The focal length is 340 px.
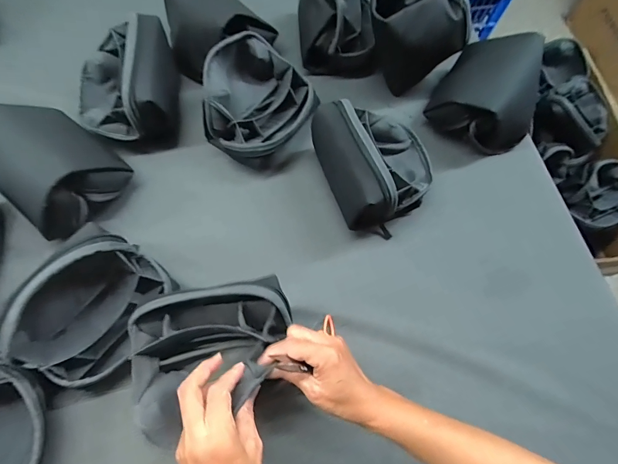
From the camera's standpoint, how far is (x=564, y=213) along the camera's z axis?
1.733 ft

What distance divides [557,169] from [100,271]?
104.4 centimetres

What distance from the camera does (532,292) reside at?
20.48 inches

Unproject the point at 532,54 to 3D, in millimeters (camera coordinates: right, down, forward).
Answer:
(336, -267, 517)

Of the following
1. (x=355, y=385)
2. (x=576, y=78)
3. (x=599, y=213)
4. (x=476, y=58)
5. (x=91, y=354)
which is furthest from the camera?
(x=576, y=78)

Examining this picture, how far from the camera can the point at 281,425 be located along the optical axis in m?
0.448

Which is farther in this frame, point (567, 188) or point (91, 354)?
point (567, 188)

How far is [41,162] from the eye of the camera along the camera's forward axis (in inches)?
16.31

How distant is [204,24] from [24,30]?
41.2 cm

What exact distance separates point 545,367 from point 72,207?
0.704 m

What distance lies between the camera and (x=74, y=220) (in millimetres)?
466

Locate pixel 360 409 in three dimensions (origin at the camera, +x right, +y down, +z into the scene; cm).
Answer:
(4.8, 16.6, 32.3)

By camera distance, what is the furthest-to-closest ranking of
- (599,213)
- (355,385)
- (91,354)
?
1. (599,213)
2. (91,354)
3. (355,385)

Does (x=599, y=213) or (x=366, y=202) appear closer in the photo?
(x=366, y=202)

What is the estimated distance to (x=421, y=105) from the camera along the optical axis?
0.601 m

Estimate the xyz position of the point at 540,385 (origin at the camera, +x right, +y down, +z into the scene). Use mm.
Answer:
(344, 228, 512)

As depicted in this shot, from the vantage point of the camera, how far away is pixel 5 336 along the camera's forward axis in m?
0.333

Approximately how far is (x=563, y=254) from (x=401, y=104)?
0.353 m

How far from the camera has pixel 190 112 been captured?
0.583m

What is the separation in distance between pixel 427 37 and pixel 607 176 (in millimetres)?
711

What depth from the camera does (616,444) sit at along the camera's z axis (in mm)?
464

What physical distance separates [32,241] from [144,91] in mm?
289

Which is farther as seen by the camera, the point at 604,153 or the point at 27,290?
the point at 604,153
